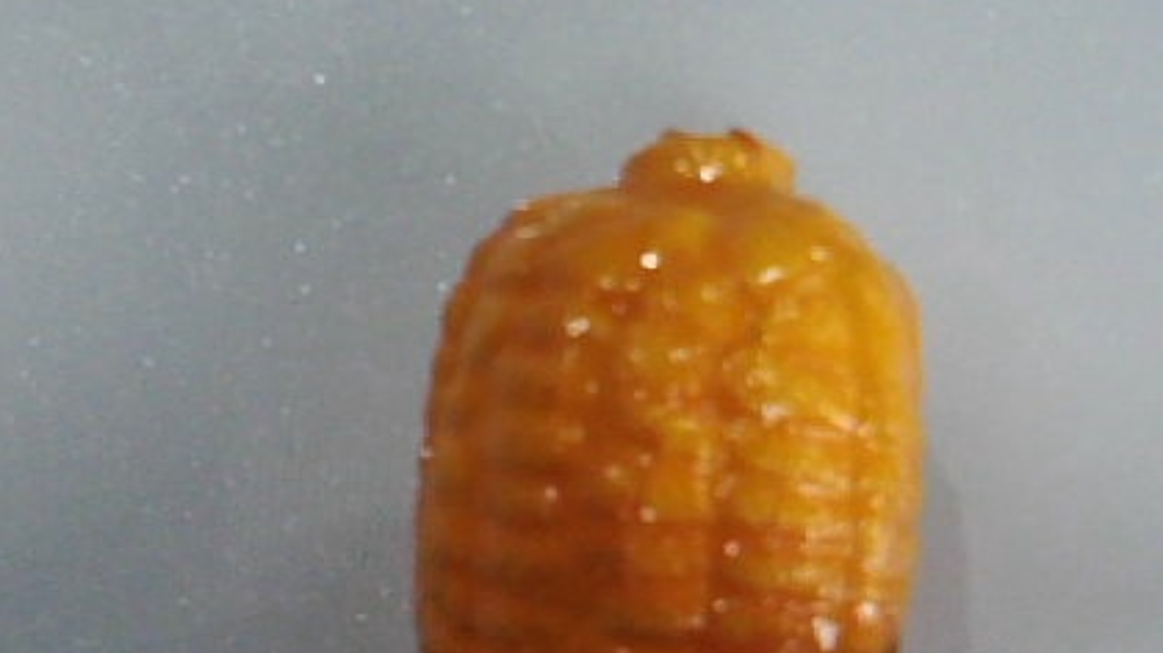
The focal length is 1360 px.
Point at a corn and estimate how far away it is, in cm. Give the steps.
Position in the image: (674, 457)
Edge pixels: (419, 617), (901, 617)
Apparent span = 901 - 419 = 482 px
Actual span ~ 3.7 cm
Depth = focal length * actual span / apparent span = 1360 * 3.7 / 482 = 10.4 cm
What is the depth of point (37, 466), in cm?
14.8
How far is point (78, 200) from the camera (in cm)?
14.9
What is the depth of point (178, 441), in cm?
14.8
